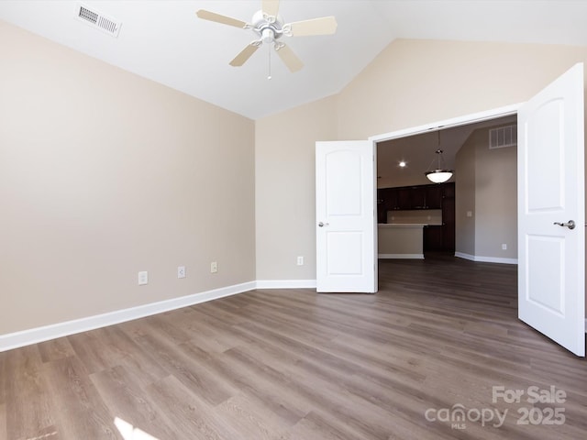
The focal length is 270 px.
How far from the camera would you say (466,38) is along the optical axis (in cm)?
269

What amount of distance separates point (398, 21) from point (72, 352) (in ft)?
14.1

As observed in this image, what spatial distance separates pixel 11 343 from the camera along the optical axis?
6.63ft

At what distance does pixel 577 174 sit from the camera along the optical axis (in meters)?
1.80

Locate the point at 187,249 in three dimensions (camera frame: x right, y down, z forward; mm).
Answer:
(-1229, 346, 3088)

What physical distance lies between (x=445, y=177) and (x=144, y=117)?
19.5 feet

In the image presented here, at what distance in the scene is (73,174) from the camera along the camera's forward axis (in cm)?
231

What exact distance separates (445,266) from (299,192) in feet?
12.0

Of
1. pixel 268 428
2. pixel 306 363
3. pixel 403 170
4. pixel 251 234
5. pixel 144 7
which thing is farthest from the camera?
pixel 403 170

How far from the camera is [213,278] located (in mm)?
3340

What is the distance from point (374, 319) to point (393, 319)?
0.57 ft

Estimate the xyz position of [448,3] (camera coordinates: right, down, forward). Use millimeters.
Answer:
(1368, -1920, 2355)

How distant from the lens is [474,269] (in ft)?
16.6

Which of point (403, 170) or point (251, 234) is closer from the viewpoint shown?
point (251, 234)

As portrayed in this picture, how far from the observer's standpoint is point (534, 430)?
3.86 feet

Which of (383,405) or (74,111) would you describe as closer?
(383,405)

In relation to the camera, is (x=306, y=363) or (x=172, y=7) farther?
(x=172, y=7)

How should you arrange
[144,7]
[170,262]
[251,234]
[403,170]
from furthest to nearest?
[403,170] > [251,234] > [170,262] > [144,7]

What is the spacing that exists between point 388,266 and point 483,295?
2257 mm

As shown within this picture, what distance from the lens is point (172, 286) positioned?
2955 millimetres

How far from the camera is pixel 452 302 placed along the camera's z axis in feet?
9.91

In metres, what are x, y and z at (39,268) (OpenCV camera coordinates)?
(-2.05, 0.39, 2.15)

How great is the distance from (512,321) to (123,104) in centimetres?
422
